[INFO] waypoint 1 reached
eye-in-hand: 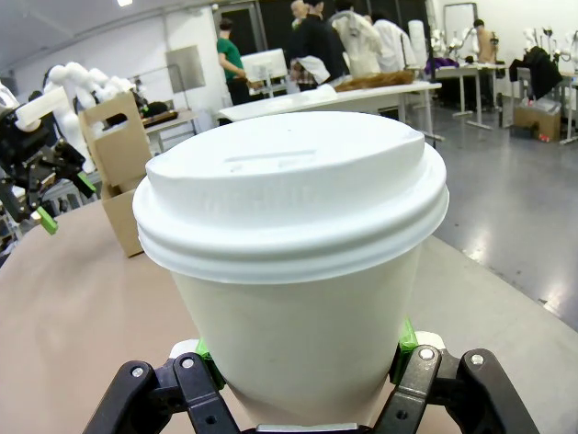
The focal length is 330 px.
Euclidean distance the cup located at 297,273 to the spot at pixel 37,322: 45.2 cm
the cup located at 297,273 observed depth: 6.4 cm
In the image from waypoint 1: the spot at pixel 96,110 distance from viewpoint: 43.6 cm
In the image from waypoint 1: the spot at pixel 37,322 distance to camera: 33.8 cm
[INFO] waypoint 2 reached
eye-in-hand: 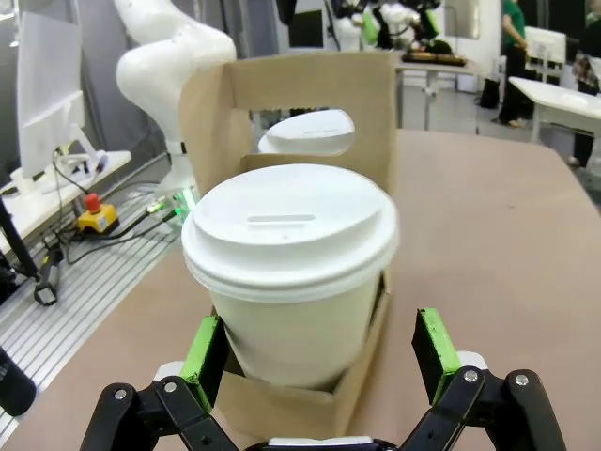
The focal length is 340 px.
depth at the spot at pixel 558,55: 318.2 cm
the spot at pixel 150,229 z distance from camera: 66.4 cm
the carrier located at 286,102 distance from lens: 17.2 cm
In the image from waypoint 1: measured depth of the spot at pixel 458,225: 195.0 cm
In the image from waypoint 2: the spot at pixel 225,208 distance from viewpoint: 12.4 cm
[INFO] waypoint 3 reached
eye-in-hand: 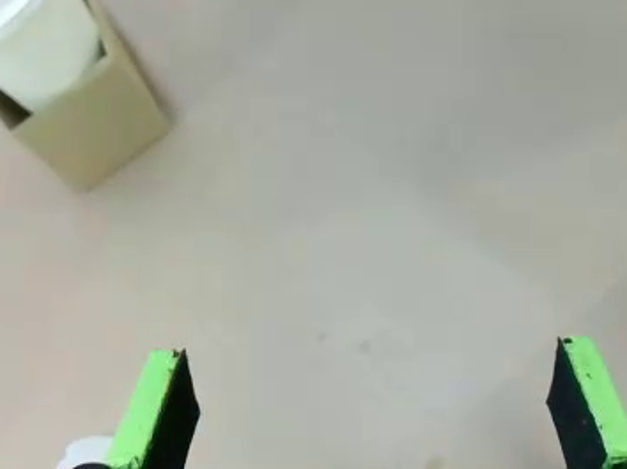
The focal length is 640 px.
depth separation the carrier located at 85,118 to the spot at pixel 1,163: 8.1 cm
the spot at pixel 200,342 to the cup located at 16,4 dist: 22.7 cm
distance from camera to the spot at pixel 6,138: 48.6 cm
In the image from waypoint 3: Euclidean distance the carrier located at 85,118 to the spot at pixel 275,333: 18.4 cm
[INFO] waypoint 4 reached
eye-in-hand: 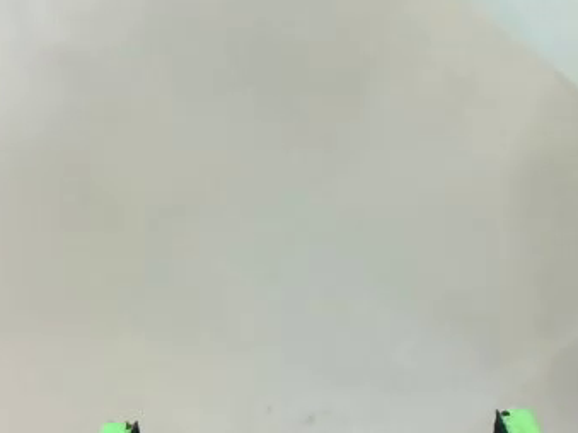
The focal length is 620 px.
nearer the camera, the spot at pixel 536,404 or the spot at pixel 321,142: the spot at pixel 536,404
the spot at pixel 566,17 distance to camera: 165.4 cm
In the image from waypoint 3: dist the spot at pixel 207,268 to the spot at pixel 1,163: 21.4 cm
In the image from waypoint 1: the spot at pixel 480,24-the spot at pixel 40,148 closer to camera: the spot at pixel 40,148
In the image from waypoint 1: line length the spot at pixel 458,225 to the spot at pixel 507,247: 38.4 cm
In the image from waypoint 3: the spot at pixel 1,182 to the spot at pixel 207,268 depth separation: 6.4 cm
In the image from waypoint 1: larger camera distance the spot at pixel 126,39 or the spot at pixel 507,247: the spot at pixel 126,39
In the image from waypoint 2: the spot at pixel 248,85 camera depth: 17.3 cm
